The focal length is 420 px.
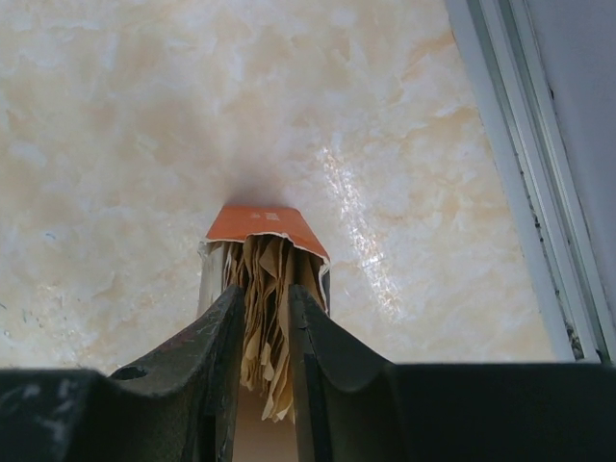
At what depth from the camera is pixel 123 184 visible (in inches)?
11.00

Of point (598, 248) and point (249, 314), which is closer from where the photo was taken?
point (249, 314)

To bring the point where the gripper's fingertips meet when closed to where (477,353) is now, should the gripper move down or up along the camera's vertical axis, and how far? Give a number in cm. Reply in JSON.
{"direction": "down", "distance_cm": 7.5}

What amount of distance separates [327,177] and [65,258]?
0.640 ft

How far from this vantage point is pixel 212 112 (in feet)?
0.910

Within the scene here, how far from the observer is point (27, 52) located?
25.7 cm

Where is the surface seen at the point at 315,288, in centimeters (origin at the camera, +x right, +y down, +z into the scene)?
(0.3, 2.5, 18.1)

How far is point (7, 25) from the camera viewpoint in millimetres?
252

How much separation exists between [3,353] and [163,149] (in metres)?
0.196

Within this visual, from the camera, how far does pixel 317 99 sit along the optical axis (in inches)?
11.16

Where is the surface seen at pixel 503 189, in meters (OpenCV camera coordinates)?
(0.143, -0.031, 0.314)

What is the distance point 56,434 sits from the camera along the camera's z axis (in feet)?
0.095

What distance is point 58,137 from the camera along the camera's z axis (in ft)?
0.881

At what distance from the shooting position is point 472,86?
0.295 meters

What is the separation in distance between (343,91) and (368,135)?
0.111ft

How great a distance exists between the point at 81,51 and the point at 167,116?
0.069m

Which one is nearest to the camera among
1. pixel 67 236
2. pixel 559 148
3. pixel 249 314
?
pixel 249 314

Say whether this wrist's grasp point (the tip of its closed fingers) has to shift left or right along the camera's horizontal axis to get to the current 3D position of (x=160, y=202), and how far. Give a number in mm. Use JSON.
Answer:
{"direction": "left", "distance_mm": 89}

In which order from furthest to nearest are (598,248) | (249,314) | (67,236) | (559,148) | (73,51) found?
1. (598,248)
2. (559,148)
3. (67,236)
4. (73,51)
5. (249,314)

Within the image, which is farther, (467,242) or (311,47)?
(467,242)

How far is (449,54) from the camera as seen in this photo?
0.947 feet

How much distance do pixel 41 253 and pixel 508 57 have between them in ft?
1.193

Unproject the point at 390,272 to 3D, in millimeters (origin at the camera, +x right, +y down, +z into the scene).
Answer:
(60, 31, 313)

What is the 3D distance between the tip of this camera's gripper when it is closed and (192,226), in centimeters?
15.9

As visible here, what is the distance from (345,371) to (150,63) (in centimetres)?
26.0

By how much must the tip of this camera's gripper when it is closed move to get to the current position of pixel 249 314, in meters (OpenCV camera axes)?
(-0.011, 0.015, 0.032)
